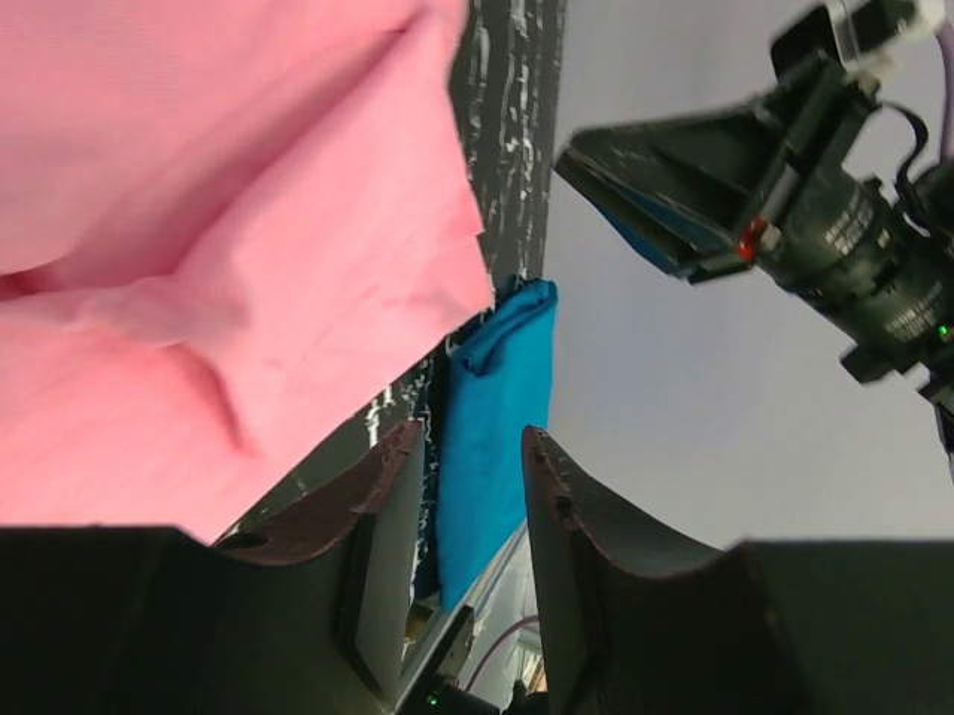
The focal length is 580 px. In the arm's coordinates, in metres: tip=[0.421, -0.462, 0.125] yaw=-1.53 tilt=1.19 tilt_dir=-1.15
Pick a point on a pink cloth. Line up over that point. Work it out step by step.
Pink cloth: pixel (240, 219)
Going straight down, the gripper lands at: (207, 364)
Gap right in the image ~ 0.024 m
Gap up in the image ~ 0.039 m
Image right, in the arm's axes = (cos(yaw), sin(yaw)) = (cos(-1.53), sin(-1.53)) = (0.041, -0.999)
Image up, in the arm's axes = (-sin(yaw), cos(yaw)) = (0.999, 0.041)
Move = gap right * image right + gap up * image up = 0.024 * (0.041, -0.999) + 0.039 * (0.999, 0.041) = (0.040, -0.022) m
New position = tip + move = (0.421, -0.462) + (0.040, -0.022) = (0.461, -0.484) m
Length of the move = sqrt(0.040**2 + (-0.022)**2) = 0.046 m
Lined up already (within 0.02 m)? 0.046 >= 0.02, so no
